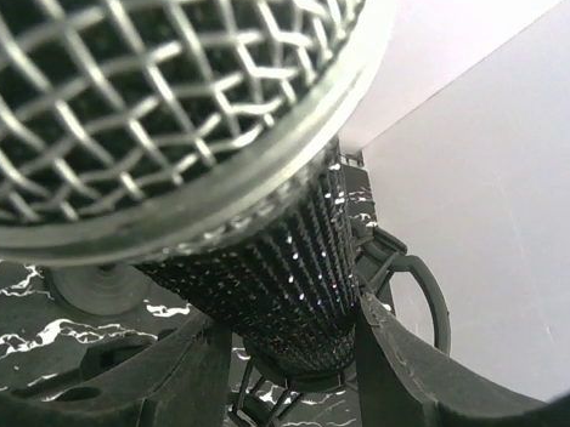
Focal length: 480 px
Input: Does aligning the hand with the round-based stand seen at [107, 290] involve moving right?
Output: nope
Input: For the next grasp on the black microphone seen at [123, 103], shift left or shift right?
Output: left
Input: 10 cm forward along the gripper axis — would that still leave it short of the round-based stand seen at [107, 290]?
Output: yep
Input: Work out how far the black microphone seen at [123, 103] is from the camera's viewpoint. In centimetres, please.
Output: 4.7
